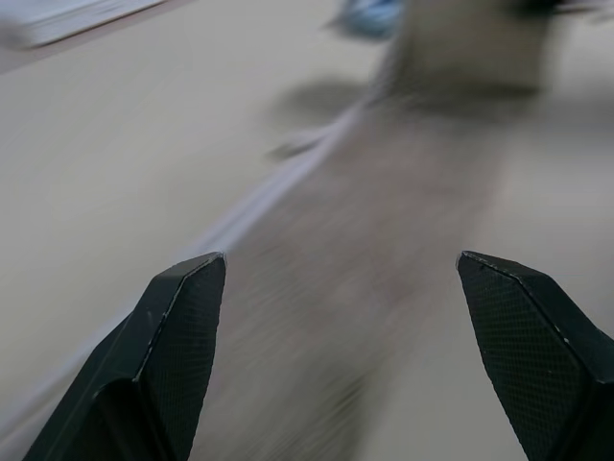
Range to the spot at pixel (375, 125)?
10.2 inches
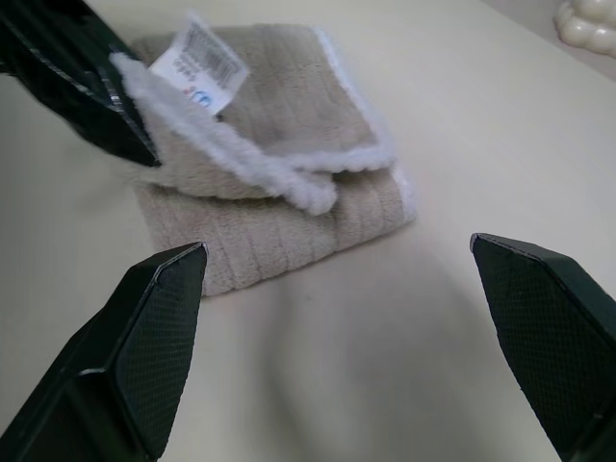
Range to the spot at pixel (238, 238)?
5.9 inches
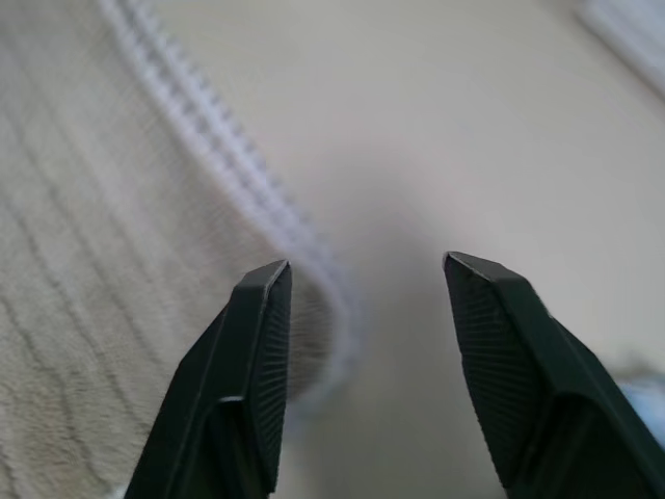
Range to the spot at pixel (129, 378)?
4.5 inches
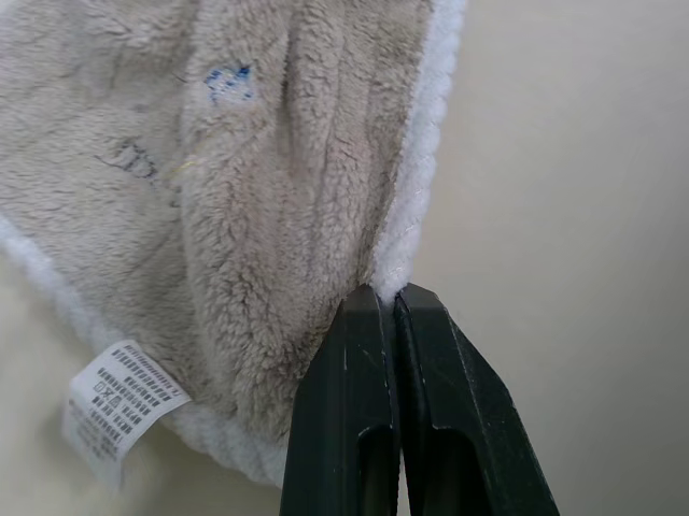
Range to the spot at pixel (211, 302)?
3.5 inches
